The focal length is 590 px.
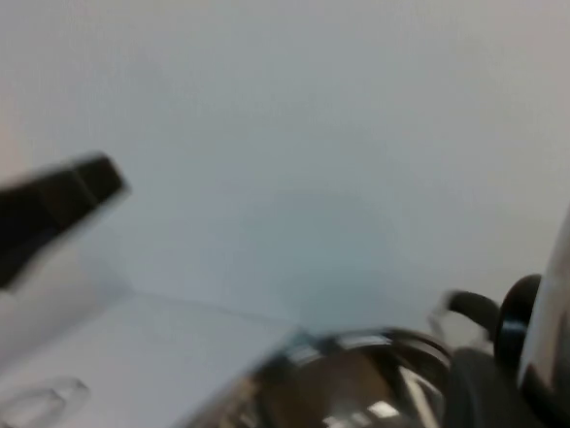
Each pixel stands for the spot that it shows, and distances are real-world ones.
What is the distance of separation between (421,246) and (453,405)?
50.9 centimetres

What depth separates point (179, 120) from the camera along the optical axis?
0.741 meters

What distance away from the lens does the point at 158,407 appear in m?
0.720

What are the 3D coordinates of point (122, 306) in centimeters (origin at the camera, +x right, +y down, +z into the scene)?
(-29.4, 16.7, 106.1)

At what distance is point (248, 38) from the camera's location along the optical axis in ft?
1.971

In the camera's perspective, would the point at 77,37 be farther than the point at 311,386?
Yes

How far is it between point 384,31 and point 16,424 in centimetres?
69.6

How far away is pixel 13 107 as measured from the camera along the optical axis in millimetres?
977

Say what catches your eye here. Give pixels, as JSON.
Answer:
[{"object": "knob", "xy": [516, 310]}]

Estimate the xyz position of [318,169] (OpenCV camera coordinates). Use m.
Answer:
(0.036, -0.048, 0.640)

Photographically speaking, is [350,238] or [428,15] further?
[350,238]

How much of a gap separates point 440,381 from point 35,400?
614 mm

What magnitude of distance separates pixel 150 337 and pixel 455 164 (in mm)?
569

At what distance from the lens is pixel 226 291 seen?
884mm

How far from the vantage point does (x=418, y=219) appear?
0.592 metres

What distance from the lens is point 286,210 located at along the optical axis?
70.7cm

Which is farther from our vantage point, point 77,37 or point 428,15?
point 77,37

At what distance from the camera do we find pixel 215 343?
818 millimetres
